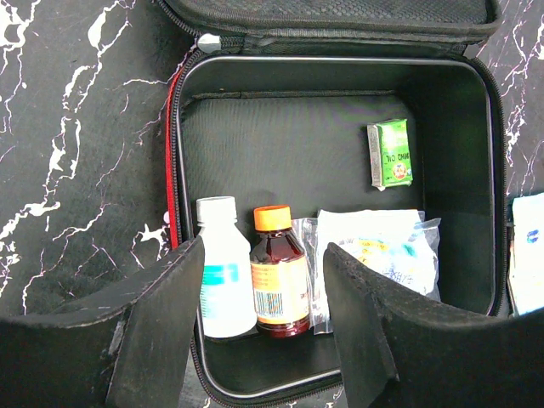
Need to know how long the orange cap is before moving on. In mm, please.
27 mm
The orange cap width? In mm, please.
19 mm
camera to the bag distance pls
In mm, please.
263 mm
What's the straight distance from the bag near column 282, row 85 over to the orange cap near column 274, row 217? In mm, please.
104 mm
